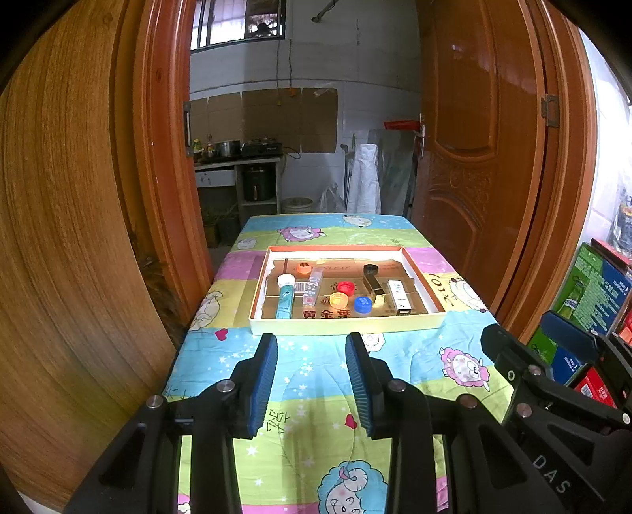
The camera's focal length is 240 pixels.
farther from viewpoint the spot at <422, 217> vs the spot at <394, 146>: spot at <394, 146>
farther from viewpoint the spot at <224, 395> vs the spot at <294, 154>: spot at <294, 154>
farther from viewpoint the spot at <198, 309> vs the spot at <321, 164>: spot at <321, 164>
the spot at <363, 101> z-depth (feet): 6.1
